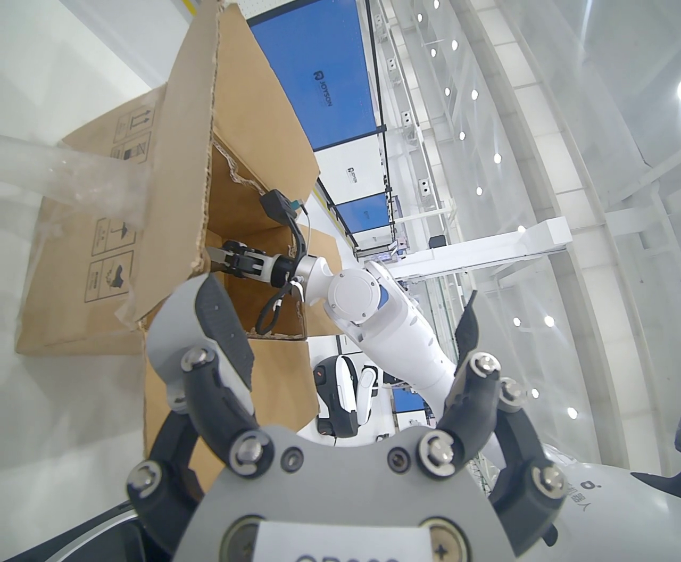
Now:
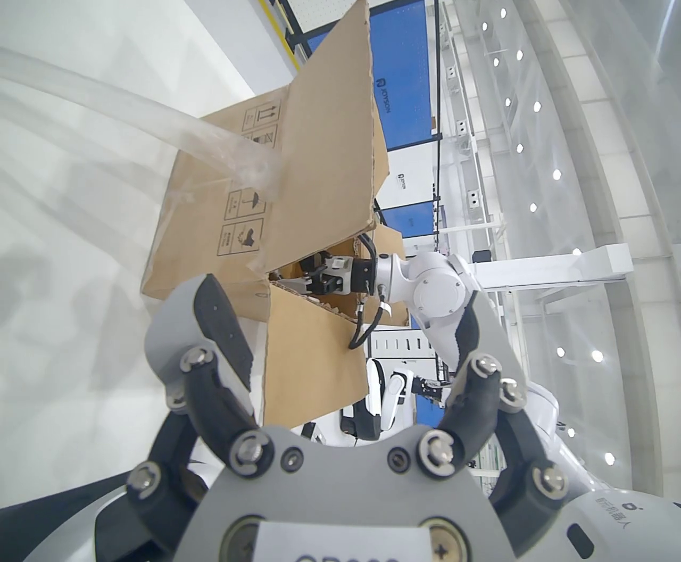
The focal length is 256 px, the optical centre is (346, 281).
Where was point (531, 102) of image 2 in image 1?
[468, 90]
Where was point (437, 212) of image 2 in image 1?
[391, 202]
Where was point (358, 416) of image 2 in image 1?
[334, 416]
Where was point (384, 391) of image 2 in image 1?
[357, 386]
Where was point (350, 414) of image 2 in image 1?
[326, 415]
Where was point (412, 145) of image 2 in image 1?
[356, 138]
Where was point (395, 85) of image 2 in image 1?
[334, 78]
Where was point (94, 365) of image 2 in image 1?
out of view
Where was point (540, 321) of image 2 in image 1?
[496, 296]
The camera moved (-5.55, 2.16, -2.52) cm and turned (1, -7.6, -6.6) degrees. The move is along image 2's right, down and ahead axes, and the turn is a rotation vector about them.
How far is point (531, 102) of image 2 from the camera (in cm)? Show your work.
In image 1: (468, 90)
Lens distortion: too large to triangulate
Depth ≈ 474.7 cm
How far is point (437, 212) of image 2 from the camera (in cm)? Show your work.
In image 1: (391, 202)
Lens distortion: small
With the camera's turn undone = (391, 202) rotated by (-1, 7.6, 6.6) degrees = (436, 212)
Parallax in x = 436 − 437 = -1 px, too small to triangulate
Depth ≈ 428.9 cm
